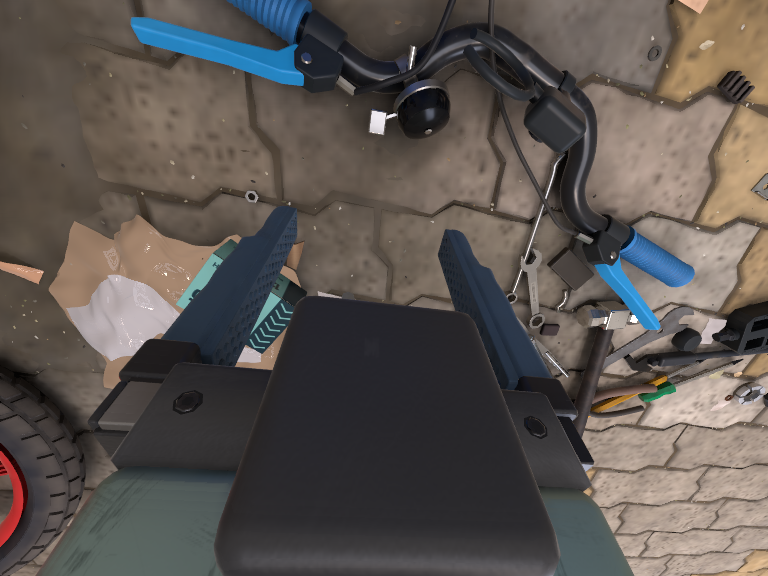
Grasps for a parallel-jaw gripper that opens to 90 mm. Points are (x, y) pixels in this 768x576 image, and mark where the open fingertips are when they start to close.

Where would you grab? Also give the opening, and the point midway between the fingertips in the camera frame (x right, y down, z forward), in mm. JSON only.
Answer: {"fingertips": [[386, 160], [391, 59]], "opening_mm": 72, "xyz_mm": [4, -146, 252]}

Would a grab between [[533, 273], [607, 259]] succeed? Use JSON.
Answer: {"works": false, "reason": "slips"}

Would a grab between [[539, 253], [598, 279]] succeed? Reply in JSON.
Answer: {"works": false, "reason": "blocked"}

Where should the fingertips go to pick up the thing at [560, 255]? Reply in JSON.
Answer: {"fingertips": [[551, 283], [586, 252]]}

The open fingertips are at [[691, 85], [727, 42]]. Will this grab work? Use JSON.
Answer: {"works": false, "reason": "misses"}

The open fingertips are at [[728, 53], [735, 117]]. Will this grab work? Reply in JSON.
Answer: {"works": true}

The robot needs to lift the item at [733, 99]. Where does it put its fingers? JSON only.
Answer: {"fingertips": [[714, 107], [749, 66]]}

